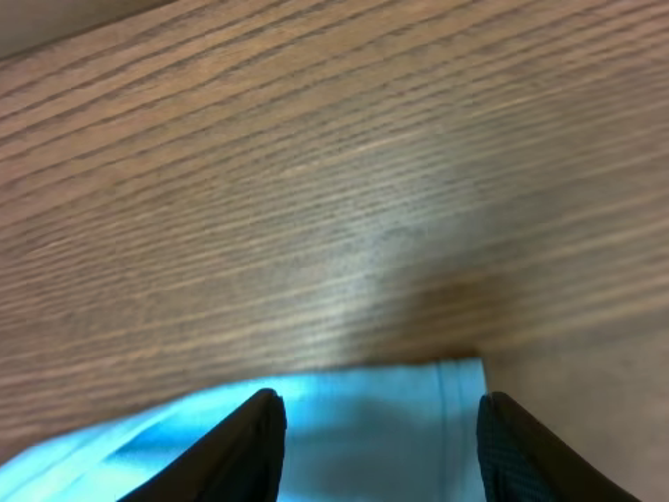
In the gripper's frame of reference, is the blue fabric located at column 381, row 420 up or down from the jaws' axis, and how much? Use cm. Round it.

5 centimeters down

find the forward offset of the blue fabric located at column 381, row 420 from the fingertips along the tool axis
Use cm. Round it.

around 5 centimeters

